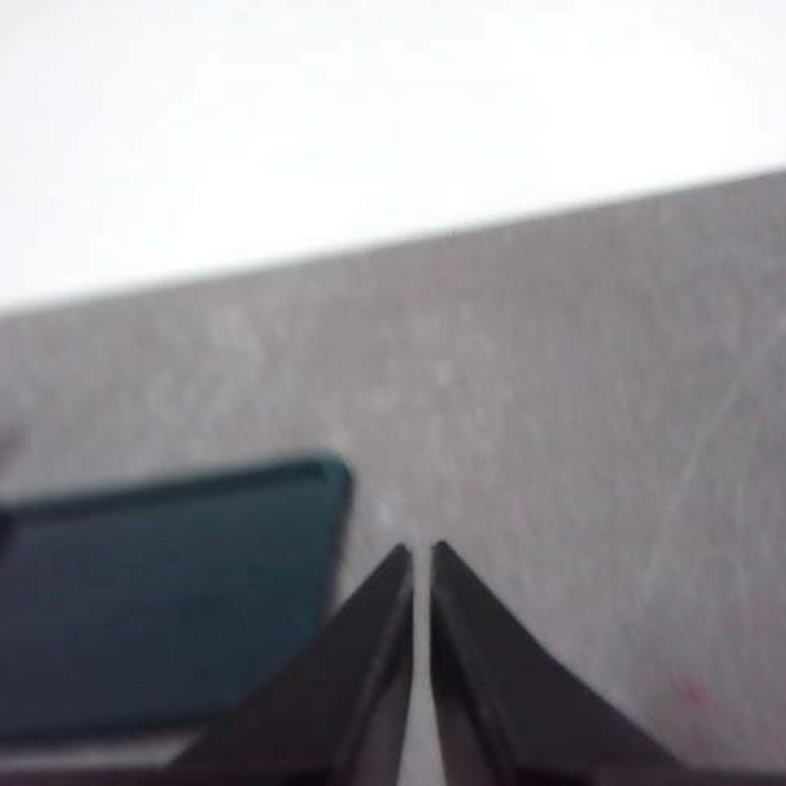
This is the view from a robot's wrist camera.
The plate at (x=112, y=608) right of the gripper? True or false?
false
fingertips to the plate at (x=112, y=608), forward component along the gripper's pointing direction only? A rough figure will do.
roughly 18 cm
